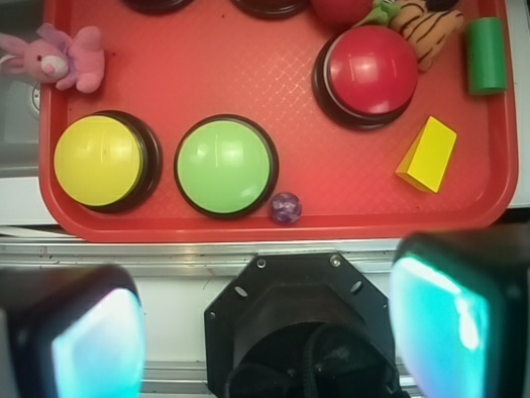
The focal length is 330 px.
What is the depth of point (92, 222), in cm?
28.2
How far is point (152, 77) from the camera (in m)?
0.290
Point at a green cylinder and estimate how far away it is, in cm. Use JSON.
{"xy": [486, 56], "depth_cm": 27.0}
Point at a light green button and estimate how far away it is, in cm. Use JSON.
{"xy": [226, 165], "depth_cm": 25.7}
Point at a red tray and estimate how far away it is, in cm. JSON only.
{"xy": [267, 73], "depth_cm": 29.1}
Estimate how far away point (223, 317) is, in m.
0.266
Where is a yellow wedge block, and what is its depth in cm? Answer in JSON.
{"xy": [428, 156], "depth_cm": 27.4}
